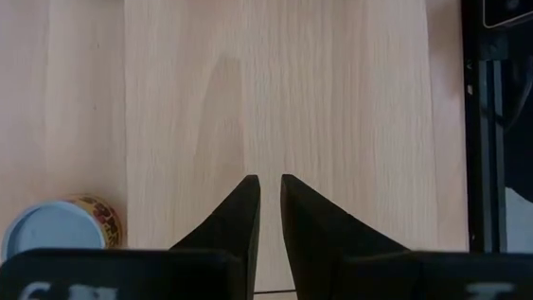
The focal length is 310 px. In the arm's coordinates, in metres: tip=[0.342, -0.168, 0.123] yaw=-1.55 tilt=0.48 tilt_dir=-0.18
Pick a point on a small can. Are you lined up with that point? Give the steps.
Small can: at (71, 222)
Where the gripper would land: (242, 180)
Error right in the image: about -0.110 m
Error up in the image: about -0.028 m
Image right, in the arm's axes = (cos(yaw), sin(yaw)) = (cos(-1.55), sin(-1.55)) = (0.021, -1.000)
Image up, in the arm's axes = (-sin(yaw), cos(yaw)) = (1.000, 0.021)
Move = error right * image right + error up * image up = -0.110 * (0.021, -1.000) + (-0.028) * (1.000, 0.021) = (-0.030, 0.109) m
Goal = tip + move = (0.342, -0.168) + (-0.030, 0.109) = (0.312, -0.059) m
Distance to move = sqrt((-0.030)^2 + 0.109^2) = 0.113 m
Lined up (within 0.02 m)? 0.113 >= 0.02, so no
